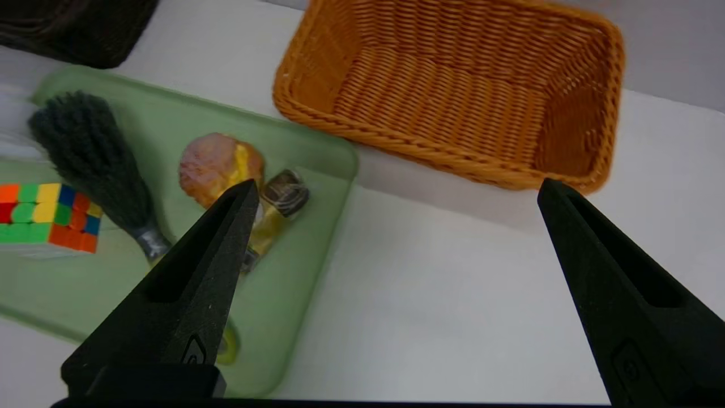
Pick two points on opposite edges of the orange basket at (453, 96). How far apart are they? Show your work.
Physical size ≈ 29.9 cm
Edge pixels: (279, 64), (620, 106)
Size in the image = sqrt((620 - 279)^2 + (106 - 64)^2) = 344 px
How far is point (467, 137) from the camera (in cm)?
39.0
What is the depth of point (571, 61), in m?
0.37
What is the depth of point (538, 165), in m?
0.36
